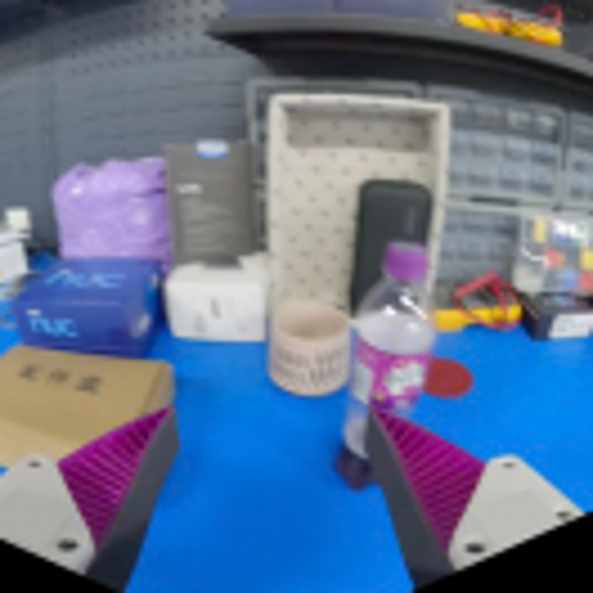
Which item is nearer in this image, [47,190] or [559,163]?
[559,163]

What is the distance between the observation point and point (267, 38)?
51.9cm

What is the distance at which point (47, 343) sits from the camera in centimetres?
48.1

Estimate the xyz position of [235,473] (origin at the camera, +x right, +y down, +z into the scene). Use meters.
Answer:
(-0.059, 0.185, 0.374)

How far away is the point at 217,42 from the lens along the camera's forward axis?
0.680 meters

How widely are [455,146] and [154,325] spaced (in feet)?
1.872

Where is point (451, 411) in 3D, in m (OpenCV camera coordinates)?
(0.196, 0.147, 0.454)

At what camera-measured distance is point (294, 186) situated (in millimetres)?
623

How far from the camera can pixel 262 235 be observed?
694 mm

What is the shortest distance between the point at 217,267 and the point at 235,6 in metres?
0.406

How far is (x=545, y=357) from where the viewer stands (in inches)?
21.05

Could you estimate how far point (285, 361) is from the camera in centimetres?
46.4

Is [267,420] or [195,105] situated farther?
[195,105]

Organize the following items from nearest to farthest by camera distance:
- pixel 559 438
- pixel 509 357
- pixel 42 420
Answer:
pixel 42 420, pixel 559 438, pixel 509 357

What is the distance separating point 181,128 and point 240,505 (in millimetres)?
738

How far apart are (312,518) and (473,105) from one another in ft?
2.065

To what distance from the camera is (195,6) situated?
642mm

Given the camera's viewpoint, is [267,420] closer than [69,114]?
Yes

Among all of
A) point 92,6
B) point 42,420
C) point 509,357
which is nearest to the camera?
point 42,420

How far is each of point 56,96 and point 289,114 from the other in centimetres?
64.1

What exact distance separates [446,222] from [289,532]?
0.551 m

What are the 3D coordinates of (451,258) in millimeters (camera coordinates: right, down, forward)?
(285, -65, 679)

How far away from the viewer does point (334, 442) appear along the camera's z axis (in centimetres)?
41.8
